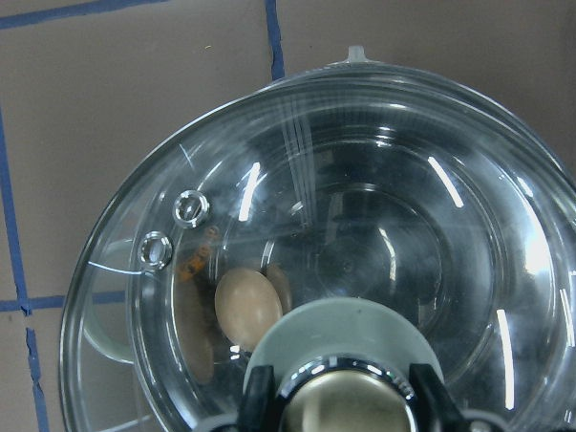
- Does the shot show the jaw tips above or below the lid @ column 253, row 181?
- Below
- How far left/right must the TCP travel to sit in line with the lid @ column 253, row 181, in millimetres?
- 40 mm to the left
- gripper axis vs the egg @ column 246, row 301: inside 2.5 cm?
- No
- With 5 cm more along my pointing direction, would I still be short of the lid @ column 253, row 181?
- Yes
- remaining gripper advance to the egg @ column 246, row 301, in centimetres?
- Approximately 9.4 cm
